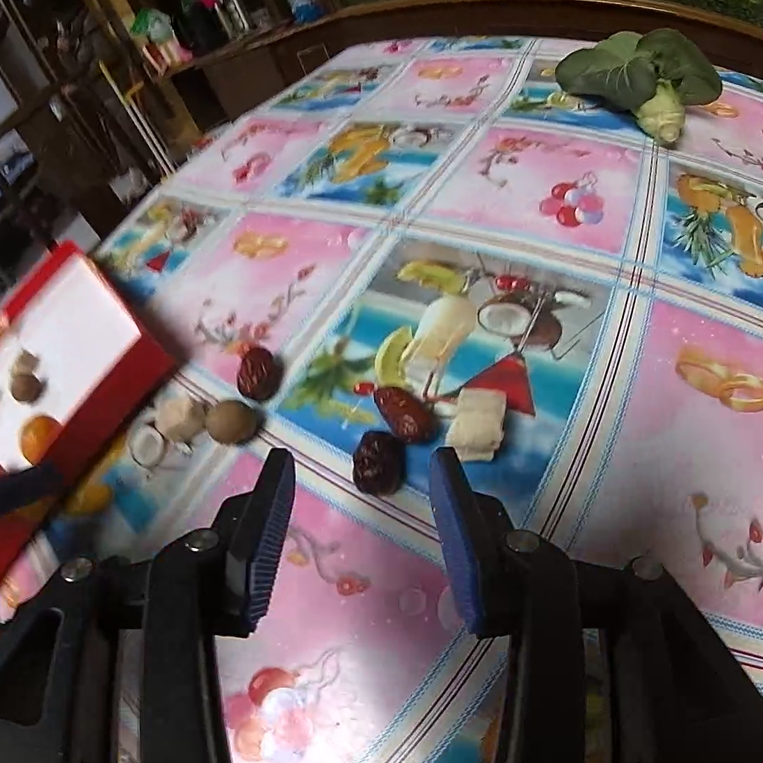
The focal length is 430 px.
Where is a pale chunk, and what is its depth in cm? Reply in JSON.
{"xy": [477, 424], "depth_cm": 14.4}
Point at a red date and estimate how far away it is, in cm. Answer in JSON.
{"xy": [378, 462], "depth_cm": 15.6}
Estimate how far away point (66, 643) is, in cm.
4.5
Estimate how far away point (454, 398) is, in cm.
17.8
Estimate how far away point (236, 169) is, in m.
0.38
